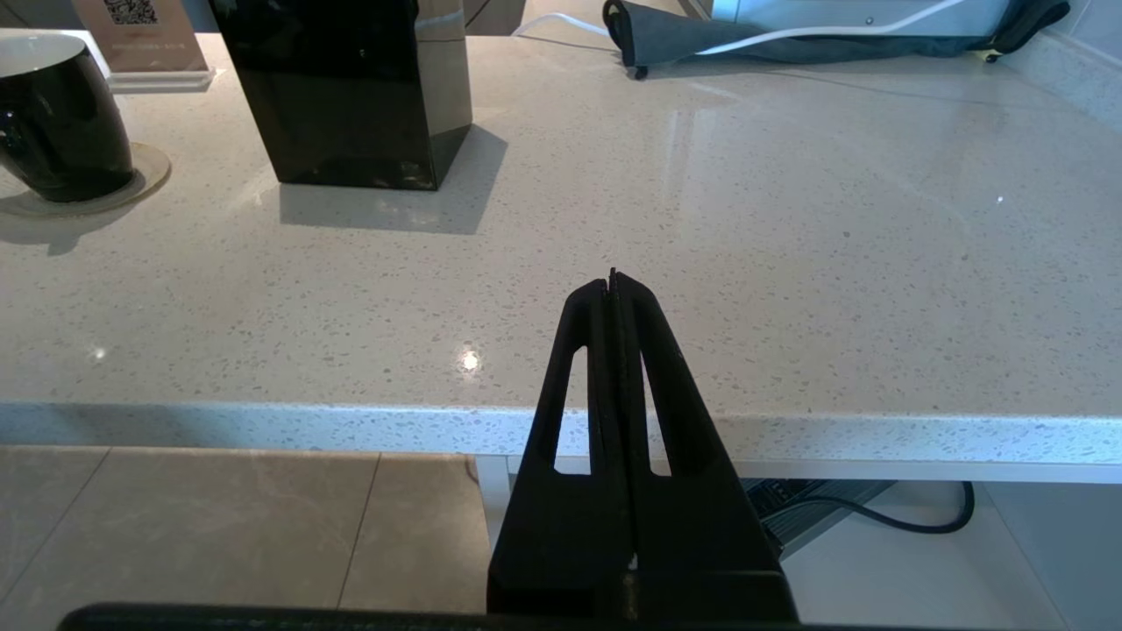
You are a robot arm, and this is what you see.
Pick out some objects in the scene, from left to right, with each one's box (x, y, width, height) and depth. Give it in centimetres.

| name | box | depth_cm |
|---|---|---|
| black mug | [0, 34, 133, 168] | 38.7 |
| round beige coaster | [0, 142, 171, 75] | 46.3 |
| black glossy box | [209, 0, 263, 190] | 39.8 |

